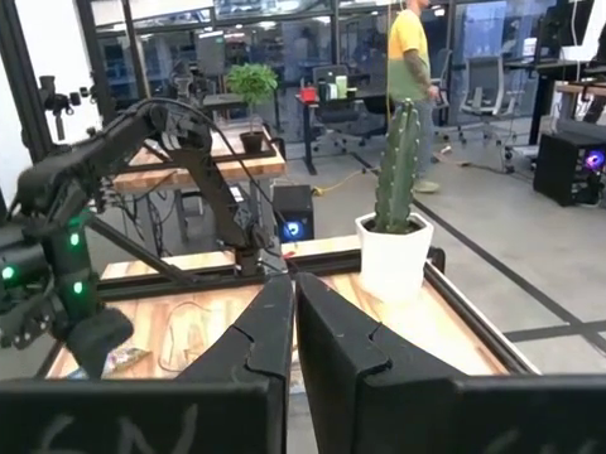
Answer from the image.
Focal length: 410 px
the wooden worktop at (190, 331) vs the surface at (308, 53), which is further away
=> surface at (308, 53)
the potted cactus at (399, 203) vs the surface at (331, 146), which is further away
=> surface at (331, 146)
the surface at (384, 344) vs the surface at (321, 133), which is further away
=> surface at (321, 133)
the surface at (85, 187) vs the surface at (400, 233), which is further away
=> surface at (400, 233)
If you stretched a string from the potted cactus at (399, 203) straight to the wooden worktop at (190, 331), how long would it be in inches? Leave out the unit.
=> 17.8
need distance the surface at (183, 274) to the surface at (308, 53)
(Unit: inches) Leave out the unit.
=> 175.4
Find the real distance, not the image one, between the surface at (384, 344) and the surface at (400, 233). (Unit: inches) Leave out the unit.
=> 29.4
